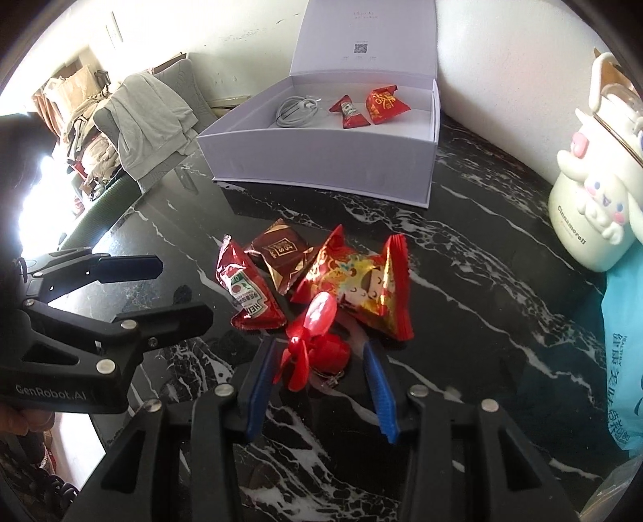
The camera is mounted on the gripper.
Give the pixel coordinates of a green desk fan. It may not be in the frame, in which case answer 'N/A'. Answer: N/A
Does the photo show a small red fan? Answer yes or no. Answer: yes
